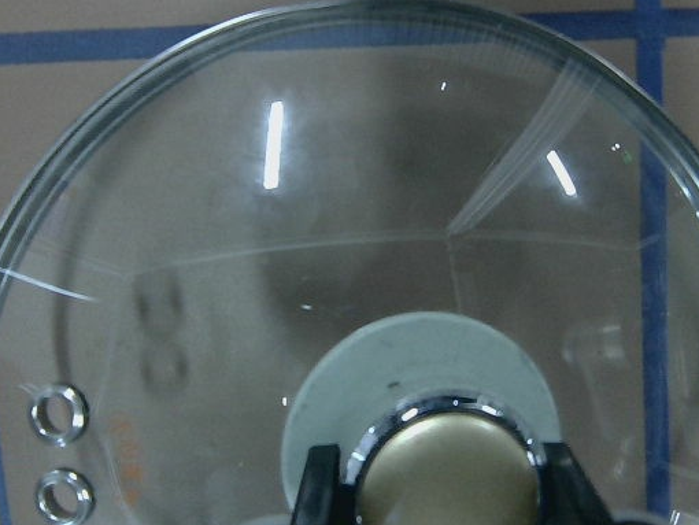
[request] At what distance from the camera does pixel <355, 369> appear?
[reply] 0.154 m.
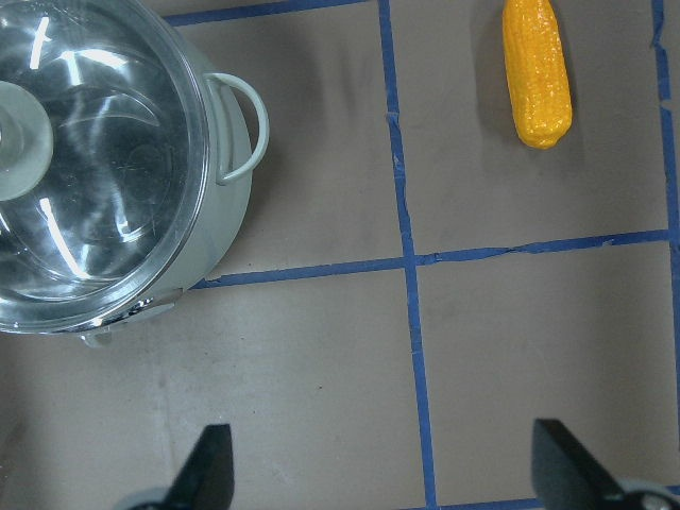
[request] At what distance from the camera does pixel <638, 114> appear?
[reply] 0.430 m.
